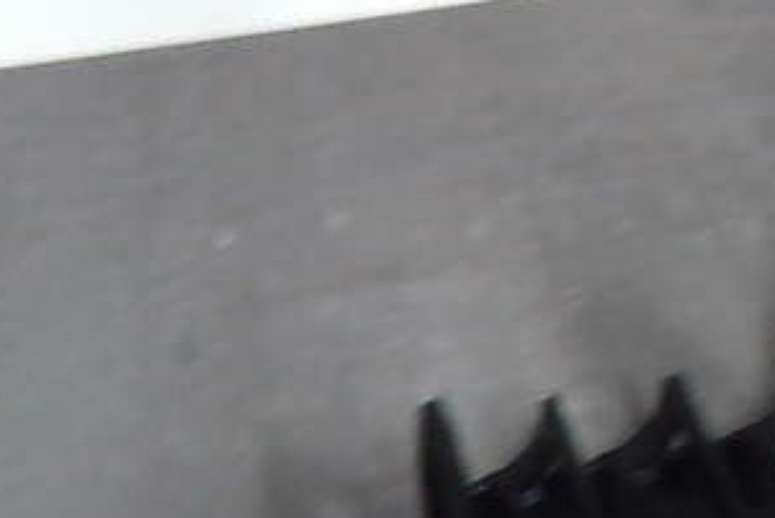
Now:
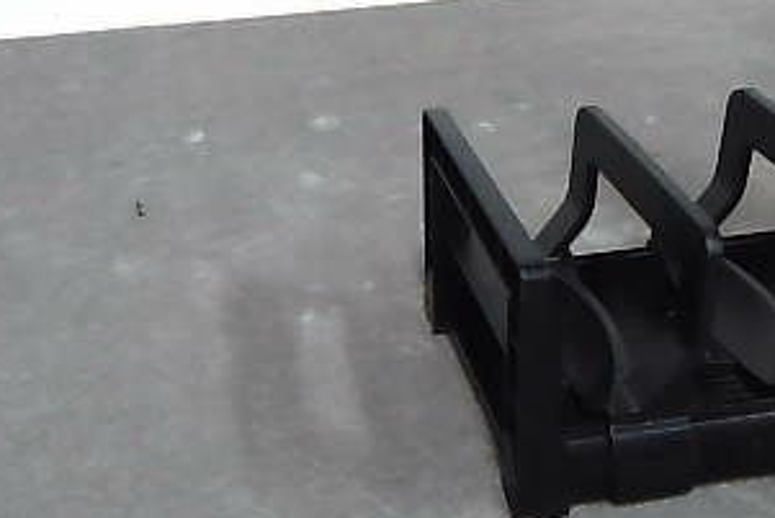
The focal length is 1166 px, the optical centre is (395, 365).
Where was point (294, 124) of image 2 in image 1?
[311, 223]
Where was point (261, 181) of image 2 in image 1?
[283, 312]
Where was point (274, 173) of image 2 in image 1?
[294, 302]
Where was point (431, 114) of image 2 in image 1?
[424, 407]
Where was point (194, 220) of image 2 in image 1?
[230, 369]
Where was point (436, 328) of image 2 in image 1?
out of view
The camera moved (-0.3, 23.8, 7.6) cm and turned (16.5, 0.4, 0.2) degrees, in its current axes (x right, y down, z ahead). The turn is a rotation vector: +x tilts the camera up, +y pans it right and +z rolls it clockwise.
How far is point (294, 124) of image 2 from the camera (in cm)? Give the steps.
Match in image 1: (311, 223)
Lens distortion: small
With the camera's turn undone = (311, 223) rotated by (-16.5, -0.4, -0.2) degrees = (302, 562)
Disparity in y = 562 − 124 = 438 px
Pixels from centre = 562 − 365 = 197 px
Depth = (focal length × move down − pixels from centre × move ahead) / disparity = (1166 × 23.8 − 197 × 7.6) / 438 = (27750.8 − 1497.2) / 438 = 26253.6 / 438 = 59.9 cm
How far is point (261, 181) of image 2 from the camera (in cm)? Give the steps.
Match in image 1: (283, 312)
Lens distortion: small
With the camera's turn undone = (283, 312) rotated by (-16.5, -0.4, -0.2) degrees = (272, 654)
Disparity in y = 654 − 181 = 473 px
Pixels from centre = 654 − 365 = 289 px
Depth = (focal length × move down − pixels from centre × move ahead) / disparity = (1166 × 23.8 − 289 × 7.6) / 473 = (27750.8 − 2196.4) / 473 = 25554.4 / 473 = 54.0 cm
